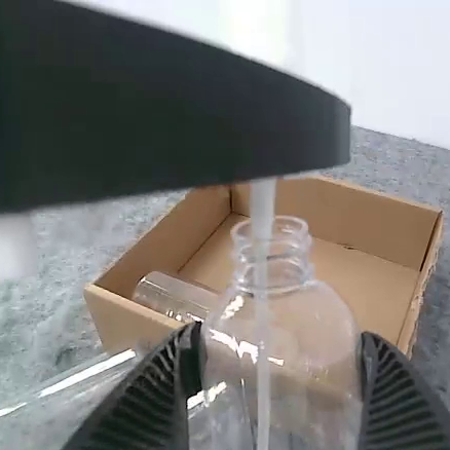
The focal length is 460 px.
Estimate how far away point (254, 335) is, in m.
0.12
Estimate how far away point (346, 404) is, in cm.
11.8
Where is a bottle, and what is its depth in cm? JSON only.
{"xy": [314, 334], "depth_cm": 11.9}
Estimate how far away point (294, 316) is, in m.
0.12
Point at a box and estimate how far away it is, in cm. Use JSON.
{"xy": [376, 240], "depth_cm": 32.7}
